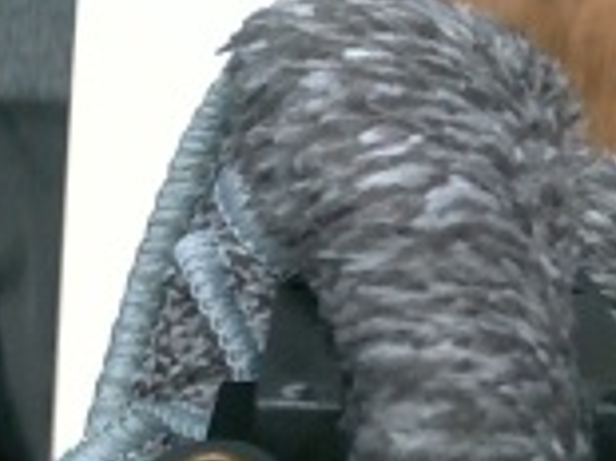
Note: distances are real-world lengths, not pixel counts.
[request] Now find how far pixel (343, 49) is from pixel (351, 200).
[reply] About 1.6 centimetres.
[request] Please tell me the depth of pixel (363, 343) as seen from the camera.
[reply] About 7.6 centimetres.
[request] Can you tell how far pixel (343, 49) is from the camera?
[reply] About 8.8 centimetres.
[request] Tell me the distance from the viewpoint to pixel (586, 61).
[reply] About 14.0 centimetres.
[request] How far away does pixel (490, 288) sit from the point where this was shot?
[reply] About 7.7 centimetres.
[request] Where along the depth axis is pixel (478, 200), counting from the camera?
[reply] About 8.2 centimetres.
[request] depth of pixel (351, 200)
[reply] About 8.3 centimetres.
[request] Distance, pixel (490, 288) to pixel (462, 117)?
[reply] About 2.0 centimetres.
